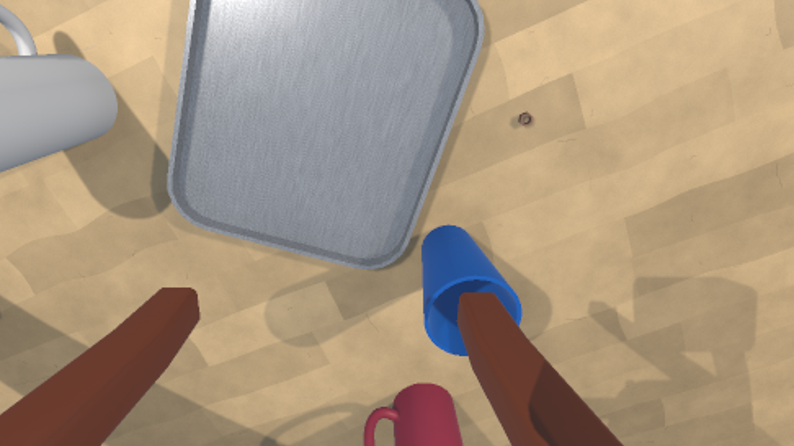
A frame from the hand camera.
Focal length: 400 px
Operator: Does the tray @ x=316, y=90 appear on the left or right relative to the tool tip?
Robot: Left.
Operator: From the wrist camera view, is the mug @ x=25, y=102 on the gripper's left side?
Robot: Yes.
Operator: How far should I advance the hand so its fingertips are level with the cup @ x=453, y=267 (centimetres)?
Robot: 16 cm.
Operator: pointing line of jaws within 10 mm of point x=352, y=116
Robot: No.
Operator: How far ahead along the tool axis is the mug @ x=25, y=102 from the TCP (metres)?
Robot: 0.15 m.
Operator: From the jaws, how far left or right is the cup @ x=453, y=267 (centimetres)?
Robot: Right by 7 cm.
